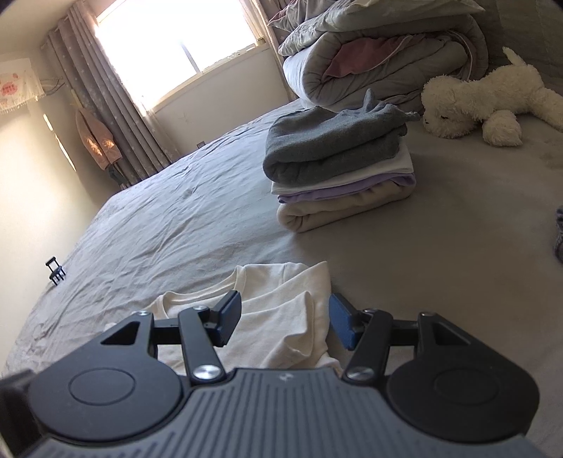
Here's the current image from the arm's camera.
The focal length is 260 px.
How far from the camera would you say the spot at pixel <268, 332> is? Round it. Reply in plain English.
Approximately 24 centimetres.
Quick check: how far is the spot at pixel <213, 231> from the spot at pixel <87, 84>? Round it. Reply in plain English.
Around 263 centimetres.
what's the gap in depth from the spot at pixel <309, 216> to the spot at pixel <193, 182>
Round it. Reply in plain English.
It's 49 centimetres deeper.
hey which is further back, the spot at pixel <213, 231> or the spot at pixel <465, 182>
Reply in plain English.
The spot at pixel <213, 231> is further away.
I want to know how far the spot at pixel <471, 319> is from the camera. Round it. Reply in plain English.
Roughly 17 centimetres.
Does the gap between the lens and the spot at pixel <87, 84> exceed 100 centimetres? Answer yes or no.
yes
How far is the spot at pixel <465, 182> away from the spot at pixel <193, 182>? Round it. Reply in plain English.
My estimate is 79 centimetres.
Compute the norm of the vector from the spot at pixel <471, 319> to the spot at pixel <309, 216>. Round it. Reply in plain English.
24 centimetres
